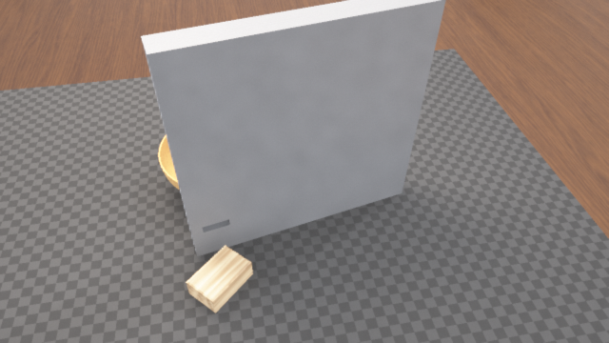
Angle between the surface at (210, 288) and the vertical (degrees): 90 deg
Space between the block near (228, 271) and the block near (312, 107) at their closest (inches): 0.4 inches
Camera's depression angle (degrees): 44 deg
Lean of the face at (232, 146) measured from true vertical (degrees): 0 deg
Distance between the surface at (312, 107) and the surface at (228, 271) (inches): 5.8 inches
